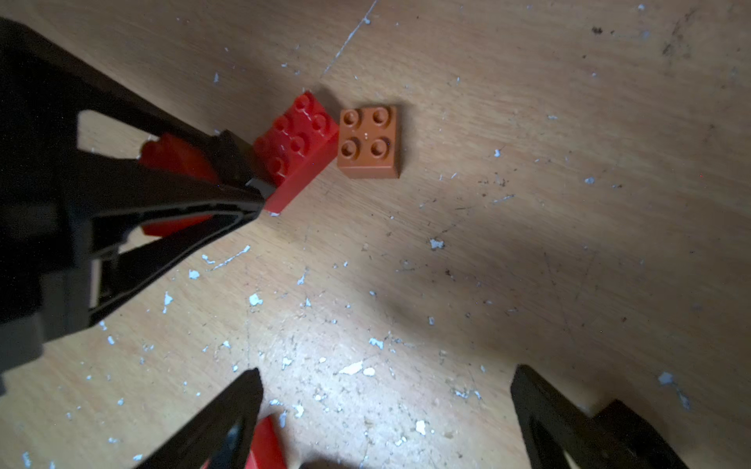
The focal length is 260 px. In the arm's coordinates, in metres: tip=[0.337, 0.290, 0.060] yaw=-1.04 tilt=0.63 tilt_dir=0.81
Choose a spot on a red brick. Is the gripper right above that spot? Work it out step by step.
Red brick: pixel (299, 142)
Going straight down, the gripper lands at: (399, 343)
Gap right in the picture ≈ -0.051 m
Gap up in the picture ≈ 0.101 m
Picture right, in the arm's axes = (cos(yaw), sin(yaw)) = (cos(-1.04), sin(-1.04)) = (0.506, -0.862)
Picture up, in the arm's axes = (-sin(yaw), cos(yaw)) = (0.862, 0.506)
Move = gap right × picture right + gap up × picture up = -0.051 × (0.506, -0.862) + 0.101 × (0.862, 0.506) = (0.061, 0.095) m
Target = tip + move = (0.337, 0.290) + (0.061, 0.095) = (0.398, 0.385) m
Distance to move = √(0.061² + 0.095²) = 0.113 m
Lined up (within 0.02 m)? 0.113 ≥ 0.02, so no
